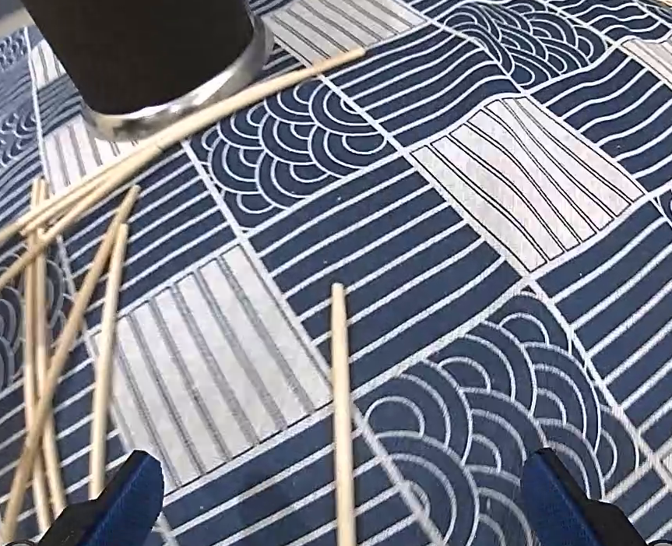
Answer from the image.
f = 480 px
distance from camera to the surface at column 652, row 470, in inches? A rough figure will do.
~5 inches
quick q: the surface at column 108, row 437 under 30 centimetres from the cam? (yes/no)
yes
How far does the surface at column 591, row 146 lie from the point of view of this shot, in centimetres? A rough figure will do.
~18 centimetres
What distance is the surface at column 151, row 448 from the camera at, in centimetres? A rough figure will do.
~15 centimetres
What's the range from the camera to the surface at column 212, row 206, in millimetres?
~193 millimetres
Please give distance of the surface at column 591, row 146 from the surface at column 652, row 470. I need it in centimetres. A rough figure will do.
~13 centimetres
